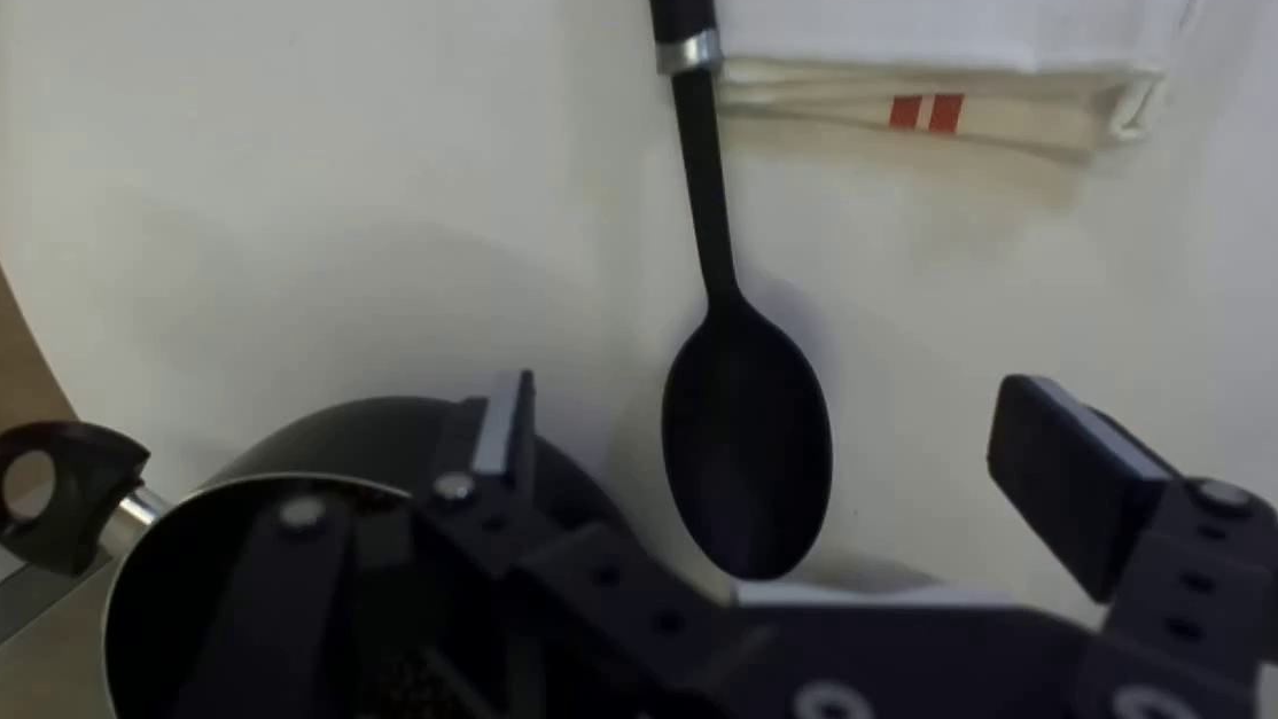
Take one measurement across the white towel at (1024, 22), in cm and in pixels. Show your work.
Physical span ≈ 16.6 cm
Edge pixels: (719, 22), (1193, 22)
Span in pixels = 1193 - 719 = 474 px
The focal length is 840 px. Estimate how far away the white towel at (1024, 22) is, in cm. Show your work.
Distance = focal length * physical span / span in pixels = 840 * 16.6 / 474 = 29.4 cm
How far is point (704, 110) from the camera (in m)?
0.333
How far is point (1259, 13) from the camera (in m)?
0.296
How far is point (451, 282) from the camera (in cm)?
39.1
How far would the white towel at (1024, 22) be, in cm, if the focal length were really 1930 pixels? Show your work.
Distance = focal length * physical span / span in pixels = 1930 * 16.6 / 474 = 67.6 cm
